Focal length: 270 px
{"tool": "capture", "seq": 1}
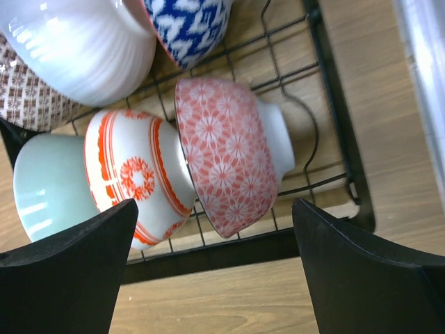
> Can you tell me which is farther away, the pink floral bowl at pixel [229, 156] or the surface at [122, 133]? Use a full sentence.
Between the pink floral bowl at pixel [229, 156] and the surface at [122, 133], the more distant from the lens is the surface at [122, 133].
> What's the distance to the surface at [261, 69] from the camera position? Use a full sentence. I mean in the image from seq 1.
The camera sees the surface at [261, 69] at a depth of 24.4cm.
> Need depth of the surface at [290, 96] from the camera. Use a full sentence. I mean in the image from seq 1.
The camera's distance to the surface at [290, 96] comes out to 24.0cm.
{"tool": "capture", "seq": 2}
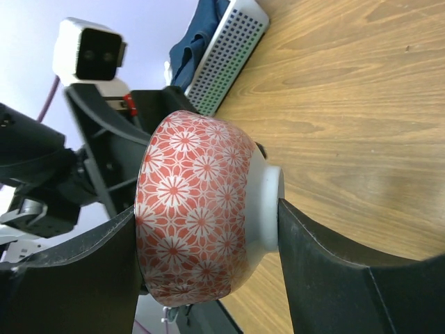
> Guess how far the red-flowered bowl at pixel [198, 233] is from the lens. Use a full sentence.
The camera's distance to the red-flowered bowl at pixel [198, 233] comes out to 11.3cm.
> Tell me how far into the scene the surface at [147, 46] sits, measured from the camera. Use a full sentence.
The distance from the camera to the surface at [147, 46] is 78.7cm.
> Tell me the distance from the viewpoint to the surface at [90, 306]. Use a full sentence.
The surface at [90, 306] sits 7.7cm from the camera.
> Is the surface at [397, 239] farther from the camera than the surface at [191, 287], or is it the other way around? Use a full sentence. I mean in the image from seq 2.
For the surface at [397, 239] versus the surface at [191, 287], the deeper object is the surface at [397, 239].
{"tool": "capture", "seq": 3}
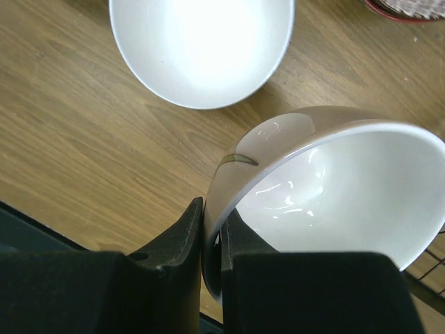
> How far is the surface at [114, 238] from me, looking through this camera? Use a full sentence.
From where the picture was taken, the surface at [114, 238] is about 31.1cm away.
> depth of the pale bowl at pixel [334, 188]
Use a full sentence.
From where the picture was taken, the pale bowl at pixel [334, 188] is about 17.0cm away.
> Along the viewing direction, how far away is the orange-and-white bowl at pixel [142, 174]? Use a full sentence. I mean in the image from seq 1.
The distance between the lens and the orange-and-white bowl at pixel [142, 174] is 17.3cm.
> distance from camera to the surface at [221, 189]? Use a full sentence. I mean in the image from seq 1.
Looking through the camera, the surface at [221, 189] is about 14.8cm away.
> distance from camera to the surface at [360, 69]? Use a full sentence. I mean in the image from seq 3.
The depth of the surface at [360, 69] is 24.5cm.
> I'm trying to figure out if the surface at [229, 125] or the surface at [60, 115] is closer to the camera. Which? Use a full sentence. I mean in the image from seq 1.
Of the surface at [229, 125] and the surface at [60, 115], the one in front from the camera's view is the surface at [229, 125].
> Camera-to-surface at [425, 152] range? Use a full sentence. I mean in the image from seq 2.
The depth of the surface at [425, 152] is 24.8cm.
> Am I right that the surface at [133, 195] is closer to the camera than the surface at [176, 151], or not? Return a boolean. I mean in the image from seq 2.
False
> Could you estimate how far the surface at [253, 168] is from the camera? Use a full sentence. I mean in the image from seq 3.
The surface at [253, 168] has a depth from the camera of 10.0cm.
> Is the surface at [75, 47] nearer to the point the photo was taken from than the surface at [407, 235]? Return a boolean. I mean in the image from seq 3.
False
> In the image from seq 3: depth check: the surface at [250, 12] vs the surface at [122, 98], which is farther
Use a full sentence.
Of the surface at [250, 12] and the surface at [122, 98], the one farther from the camera is the surface at [122, 98].
